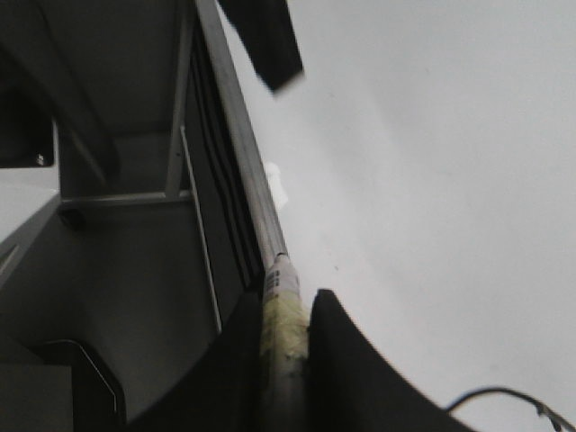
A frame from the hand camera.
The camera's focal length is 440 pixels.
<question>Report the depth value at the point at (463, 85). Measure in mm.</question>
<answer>325 millimeters from the camera.</answer>
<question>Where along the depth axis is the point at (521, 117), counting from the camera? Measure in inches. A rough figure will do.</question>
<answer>Depth: 12 inches.</answer>
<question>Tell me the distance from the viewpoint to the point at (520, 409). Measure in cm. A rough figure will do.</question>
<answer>25 centimeters, roughly.</answer>
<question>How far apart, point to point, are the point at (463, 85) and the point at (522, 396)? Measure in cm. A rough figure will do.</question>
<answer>Looks like 21 centimeters.</answer>
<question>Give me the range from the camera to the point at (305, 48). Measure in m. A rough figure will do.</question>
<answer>I'd say 0.38 meters.</answer>
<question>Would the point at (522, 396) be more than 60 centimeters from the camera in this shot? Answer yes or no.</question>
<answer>no</answer>
